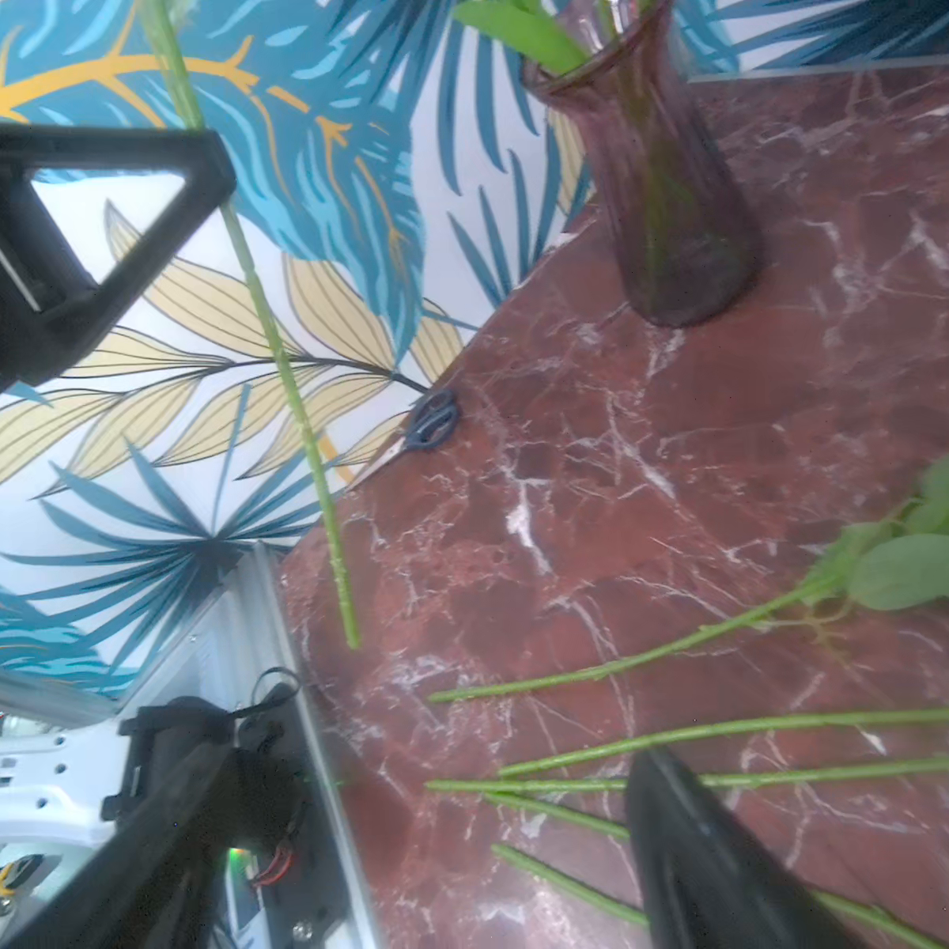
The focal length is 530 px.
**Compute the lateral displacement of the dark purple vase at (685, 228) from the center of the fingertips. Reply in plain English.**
The TCP must translate sideways to align with the dark purple vase at (685, 228), by 0.184 m to the right.

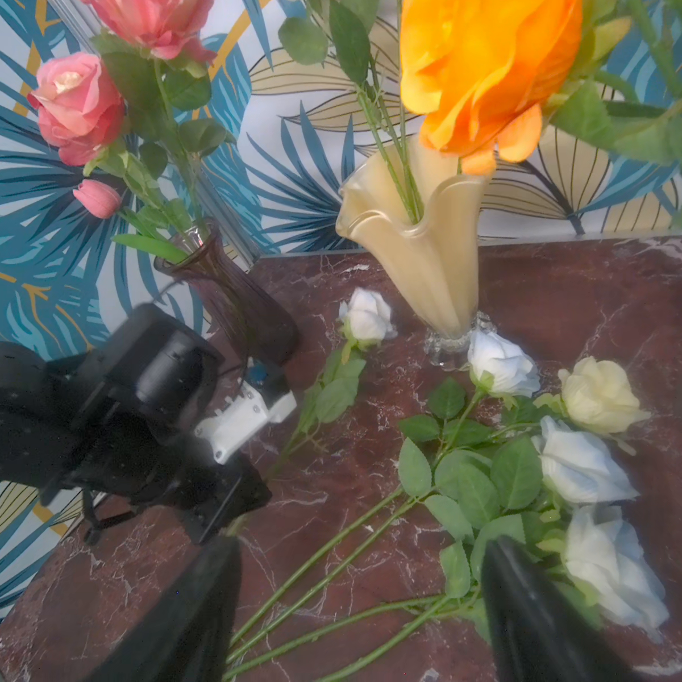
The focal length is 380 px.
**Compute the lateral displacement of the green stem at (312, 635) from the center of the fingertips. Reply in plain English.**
The TCP must translate sideways to align with the green stem at (312, 635), by 0.044 m to the left.

